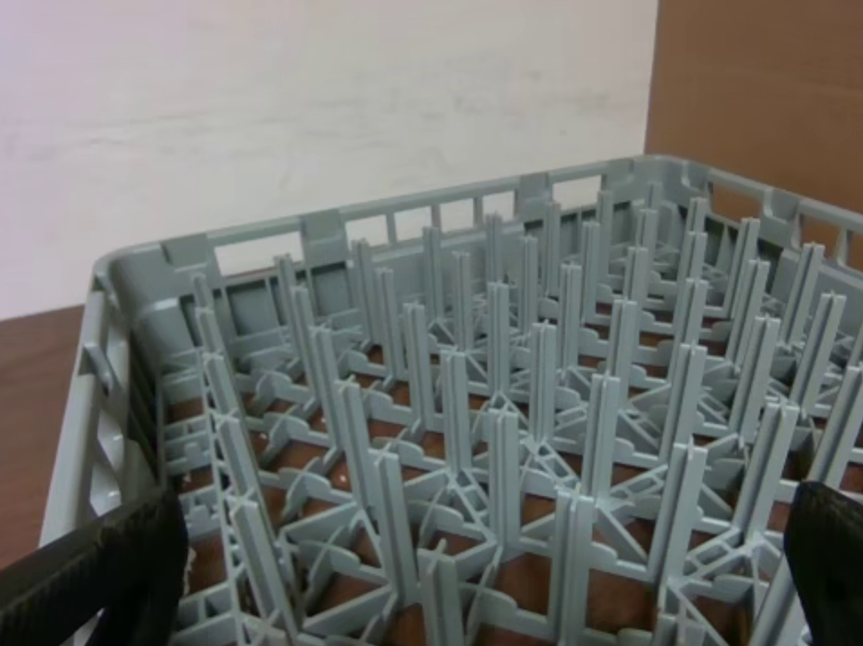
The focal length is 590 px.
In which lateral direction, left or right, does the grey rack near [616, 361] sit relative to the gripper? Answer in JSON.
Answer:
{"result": "right"}
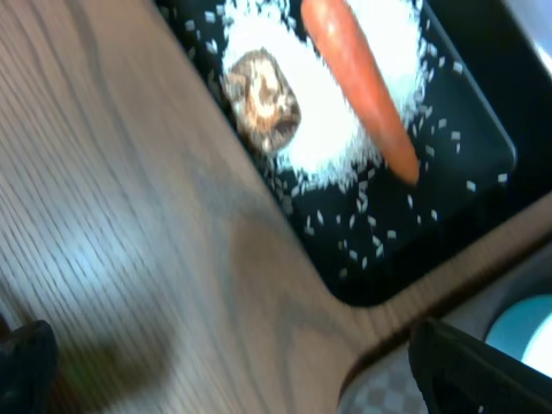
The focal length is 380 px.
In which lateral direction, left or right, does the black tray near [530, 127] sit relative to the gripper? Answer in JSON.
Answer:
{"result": "right"}
